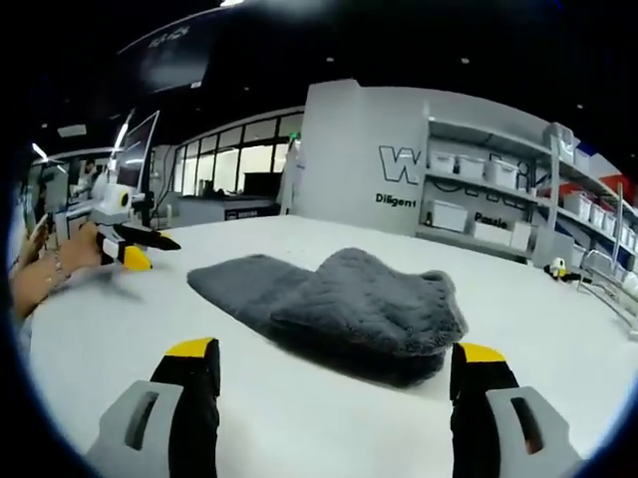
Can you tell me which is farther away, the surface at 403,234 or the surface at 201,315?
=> The surface at 403,234.
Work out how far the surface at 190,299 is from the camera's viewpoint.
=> Roughly 0.24 meters.
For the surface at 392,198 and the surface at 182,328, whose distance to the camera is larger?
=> The surface at 392,198.
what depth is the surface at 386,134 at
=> Roughly 2.37 meters.
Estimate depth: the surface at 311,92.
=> Roughly 2.45 meters.
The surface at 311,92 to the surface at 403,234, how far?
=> Roughly 2.43 meters.
